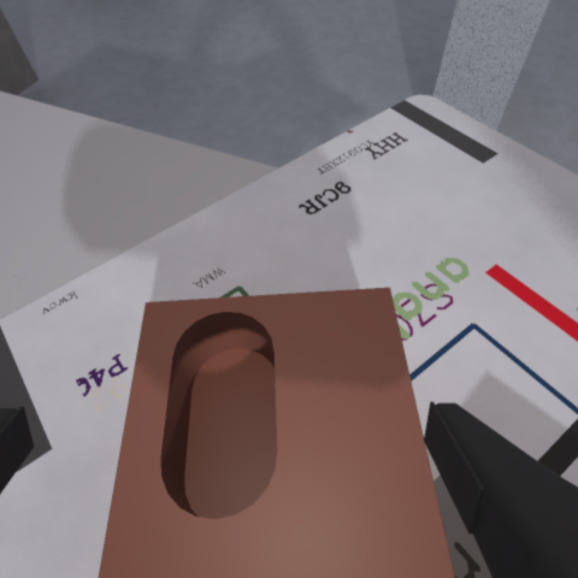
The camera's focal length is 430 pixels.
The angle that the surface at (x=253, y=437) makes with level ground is 0°.
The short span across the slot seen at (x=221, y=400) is 39 millimetres.
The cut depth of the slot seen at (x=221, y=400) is 33 millimetres.
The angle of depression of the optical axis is 55°.
